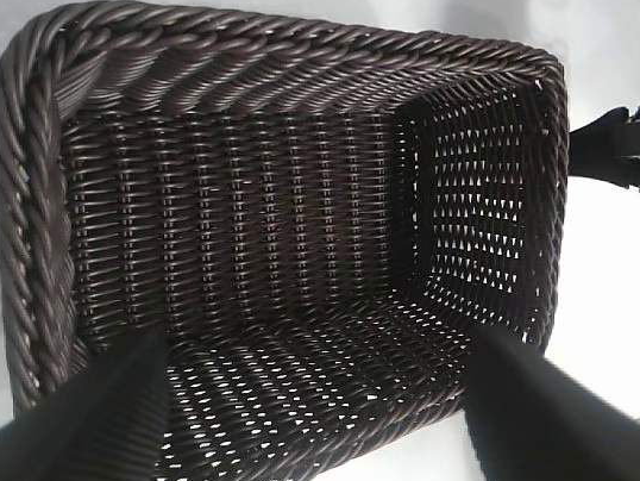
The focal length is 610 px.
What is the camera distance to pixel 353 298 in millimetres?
376

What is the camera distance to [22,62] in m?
0.176

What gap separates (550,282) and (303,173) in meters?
0.147

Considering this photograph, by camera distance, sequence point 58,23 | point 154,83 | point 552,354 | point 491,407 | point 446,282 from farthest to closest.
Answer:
point 552,354, point 446,282, point 154,83, point 58,23, point 491,407

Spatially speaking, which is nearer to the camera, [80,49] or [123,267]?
[80,49]

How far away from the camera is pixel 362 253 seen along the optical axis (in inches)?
14.80

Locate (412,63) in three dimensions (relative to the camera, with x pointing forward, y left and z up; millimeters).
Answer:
(259, -39, 75)

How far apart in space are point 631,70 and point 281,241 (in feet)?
1.290

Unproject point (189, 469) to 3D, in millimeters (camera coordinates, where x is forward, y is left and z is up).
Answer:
(234, 49, -86)

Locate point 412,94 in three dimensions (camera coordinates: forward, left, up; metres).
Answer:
(0.332, -0.050, 0.079)

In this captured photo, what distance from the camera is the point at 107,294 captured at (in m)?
0.291

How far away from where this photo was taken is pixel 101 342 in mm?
293

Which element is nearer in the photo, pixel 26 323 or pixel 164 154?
pixel 26 323

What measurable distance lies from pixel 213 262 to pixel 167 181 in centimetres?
4.9

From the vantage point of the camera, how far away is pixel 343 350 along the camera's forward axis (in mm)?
329

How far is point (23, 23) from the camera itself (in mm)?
265

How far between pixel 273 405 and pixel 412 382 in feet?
0.241

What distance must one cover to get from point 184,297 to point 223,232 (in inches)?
1.50

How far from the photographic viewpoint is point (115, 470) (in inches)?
3.50

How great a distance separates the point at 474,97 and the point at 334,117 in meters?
0.078

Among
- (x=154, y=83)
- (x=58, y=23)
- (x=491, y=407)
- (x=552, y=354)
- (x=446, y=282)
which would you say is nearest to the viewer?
(x=491, y=407)

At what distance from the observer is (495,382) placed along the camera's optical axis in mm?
111

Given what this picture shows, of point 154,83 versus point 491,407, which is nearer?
point 491,407
